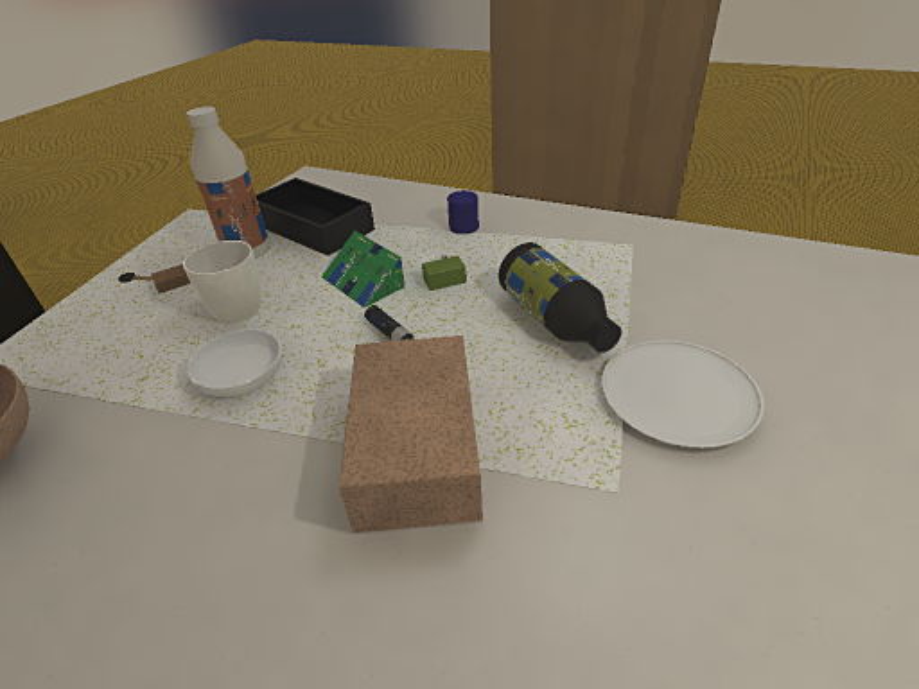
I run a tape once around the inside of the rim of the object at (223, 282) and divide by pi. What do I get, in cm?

6.5

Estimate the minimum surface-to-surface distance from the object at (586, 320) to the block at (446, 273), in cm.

5.0

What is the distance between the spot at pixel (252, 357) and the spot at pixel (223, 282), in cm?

8.4

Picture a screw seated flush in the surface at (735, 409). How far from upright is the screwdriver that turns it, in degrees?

3

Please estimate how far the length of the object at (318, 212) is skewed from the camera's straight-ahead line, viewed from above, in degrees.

49

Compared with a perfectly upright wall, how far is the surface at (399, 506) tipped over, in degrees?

0

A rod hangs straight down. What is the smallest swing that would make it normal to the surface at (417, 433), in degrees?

0

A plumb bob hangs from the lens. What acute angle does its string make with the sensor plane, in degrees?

39

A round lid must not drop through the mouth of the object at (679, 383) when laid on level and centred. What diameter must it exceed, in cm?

12.6

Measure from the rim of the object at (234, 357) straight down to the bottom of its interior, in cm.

1.5

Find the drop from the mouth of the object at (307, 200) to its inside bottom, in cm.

3.4

